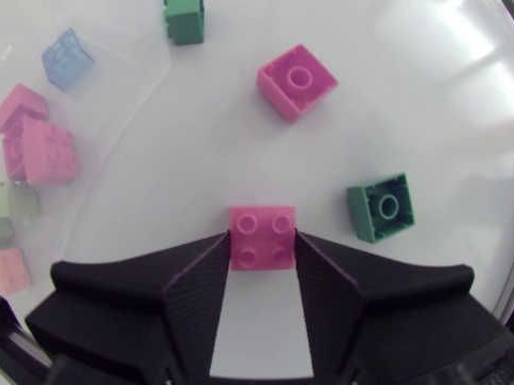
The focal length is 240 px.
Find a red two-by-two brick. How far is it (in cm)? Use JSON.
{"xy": [262, 237], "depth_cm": 10.4}
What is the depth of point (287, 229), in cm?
10.3
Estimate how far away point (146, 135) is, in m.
0.125
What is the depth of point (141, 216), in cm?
12.2
